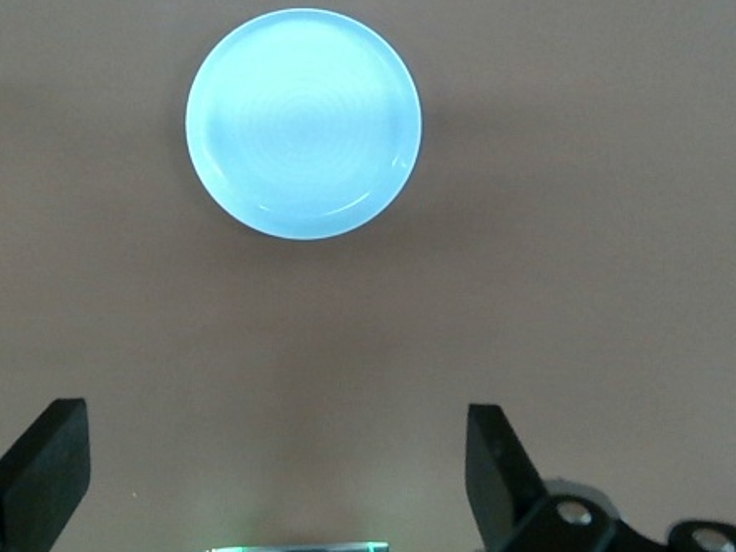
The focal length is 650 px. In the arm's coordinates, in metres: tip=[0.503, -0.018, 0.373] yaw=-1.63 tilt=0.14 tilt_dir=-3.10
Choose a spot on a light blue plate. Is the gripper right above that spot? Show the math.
Light blue plate: pixel (301, 115)
Going straight down, the gripper lands at: (301, 143)
Error right in the image ≈ 0.001 m
Error up in the image ≈ 0.023 m
Image right, in the arm's axes = (cos(yaw), sin(yaw)) = (cos(-1.63), sin(-1.63)) = (-0.059, -0.998)
Image up, in the arm's axes = (-sin(yaw), cos(yaw)) = (0.998, -0.059)
Move = error right × image right + error up × image up = 0.001 × (-0.059, -0.998) + 0.023 × (0.998, -0.059) = (0.023, -0.002) m
New position = tip + move = (0.503, -0.018) + (0.023, -0.002) = (0.526, -0.020) m
Length of the move = √(0.023² + (-0.002)²) = 0.023 m
Lined up (within 0.02 m)? 0.023 ≥ 0.02, so no
